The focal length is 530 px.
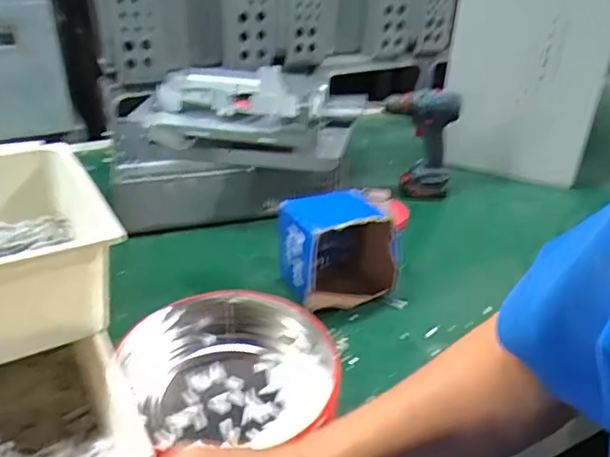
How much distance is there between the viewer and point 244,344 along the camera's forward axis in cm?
66.4

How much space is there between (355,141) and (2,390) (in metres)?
0.923

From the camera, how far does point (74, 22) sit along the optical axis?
4.523ft

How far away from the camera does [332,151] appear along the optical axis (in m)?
1.080

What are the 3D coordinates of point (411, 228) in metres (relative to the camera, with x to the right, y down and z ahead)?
(0.201, 0.001, 0.996)

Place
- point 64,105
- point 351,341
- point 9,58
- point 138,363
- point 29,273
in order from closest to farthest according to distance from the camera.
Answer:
point 29,273
point 138,363
point 351,341
point 9,58
point 64,105

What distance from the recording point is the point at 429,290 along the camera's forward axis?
2.585 feet

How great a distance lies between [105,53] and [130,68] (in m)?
0.066

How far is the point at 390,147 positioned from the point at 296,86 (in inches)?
13.98

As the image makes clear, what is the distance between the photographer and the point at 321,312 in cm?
72.8

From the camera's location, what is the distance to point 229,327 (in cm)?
69.4

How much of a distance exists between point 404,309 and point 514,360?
0.436m

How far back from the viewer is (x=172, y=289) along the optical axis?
2.585ft

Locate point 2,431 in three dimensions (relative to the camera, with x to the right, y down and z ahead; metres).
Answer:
(-0.306, 0.206, 0.534)

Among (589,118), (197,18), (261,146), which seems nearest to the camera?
(261,146)

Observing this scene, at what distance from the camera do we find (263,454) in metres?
0.283

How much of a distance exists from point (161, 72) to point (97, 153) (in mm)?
260

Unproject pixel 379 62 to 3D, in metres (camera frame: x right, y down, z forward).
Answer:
(0.211, -0.468, 1.490)

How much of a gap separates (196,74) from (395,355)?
0.696 meters

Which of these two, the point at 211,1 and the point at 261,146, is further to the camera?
the point at 211,1

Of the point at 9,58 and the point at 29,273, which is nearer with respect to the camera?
the point at 29,273

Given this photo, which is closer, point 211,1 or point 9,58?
point 9,58

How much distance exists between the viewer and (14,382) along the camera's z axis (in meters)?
0.591
